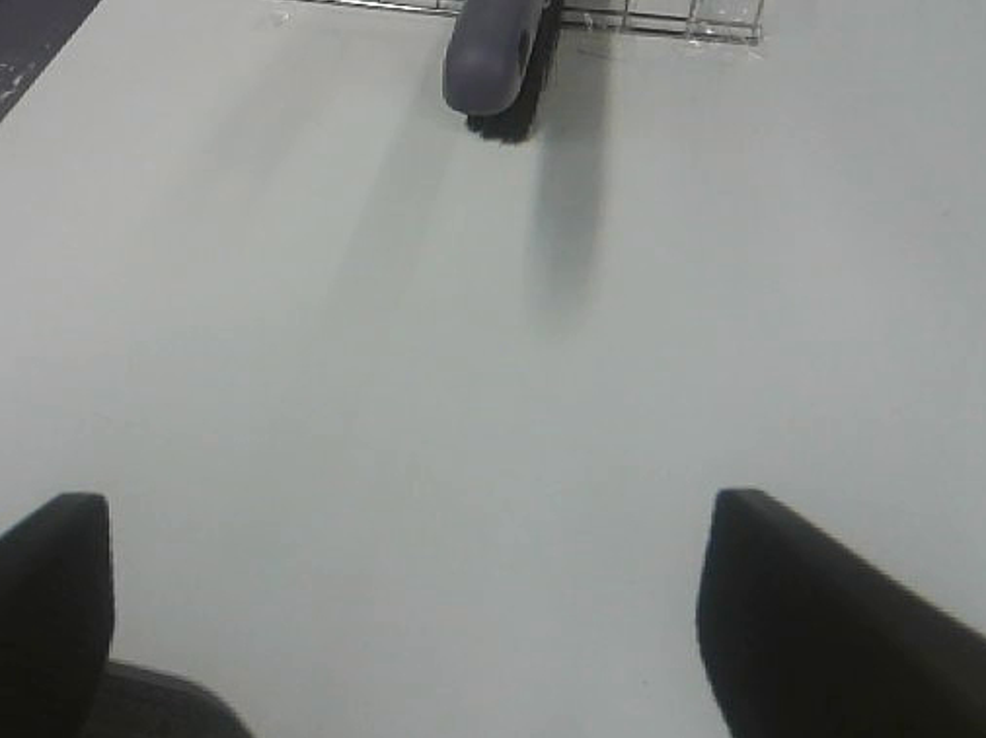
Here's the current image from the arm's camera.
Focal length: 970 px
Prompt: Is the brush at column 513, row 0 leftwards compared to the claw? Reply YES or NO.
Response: NO.

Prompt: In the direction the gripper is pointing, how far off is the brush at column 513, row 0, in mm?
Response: Still 289 millimetres.

